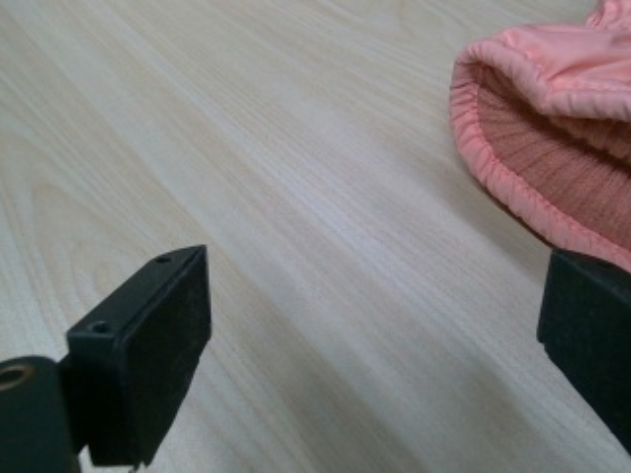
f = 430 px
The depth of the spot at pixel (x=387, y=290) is 13 centimetres.
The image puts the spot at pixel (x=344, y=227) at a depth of 15 centimetres.
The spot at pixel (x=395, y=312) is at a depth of 13 centimetres.
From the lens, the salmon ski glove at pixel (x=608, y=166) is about 11 centimetres away.
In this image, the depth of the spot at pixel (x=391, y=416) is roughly 12 centimetres.
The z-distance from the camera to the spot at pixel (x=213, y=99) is 19 centimetres.
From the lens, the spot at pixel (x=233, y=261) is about 15 centimetres away.
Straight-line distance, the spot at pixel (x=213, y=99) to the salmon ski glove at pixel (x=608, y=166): 15 centimetres.
